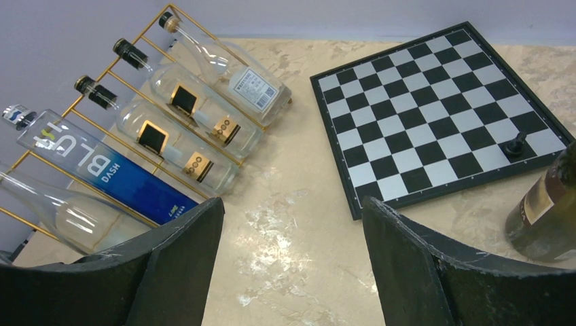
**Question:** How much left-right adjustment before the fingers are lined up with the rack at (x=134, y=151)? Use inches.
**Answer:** Left by 9.7 inches.

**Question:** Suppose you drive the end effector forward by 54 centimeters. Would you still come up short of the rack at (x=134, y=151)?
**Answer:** No.

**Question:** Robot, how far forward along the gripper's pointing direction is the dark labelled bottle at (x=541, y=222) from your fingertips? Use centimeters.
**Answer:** 7.6 centimeters.

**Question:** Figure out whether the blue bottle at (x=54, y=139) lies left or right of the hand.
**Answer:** Left.

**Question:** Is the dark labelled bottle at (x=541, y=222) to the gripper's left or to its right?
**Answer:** Right.

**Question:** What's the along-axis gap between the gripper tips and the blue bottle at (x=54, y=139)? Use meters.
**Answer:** 0.225 meters.

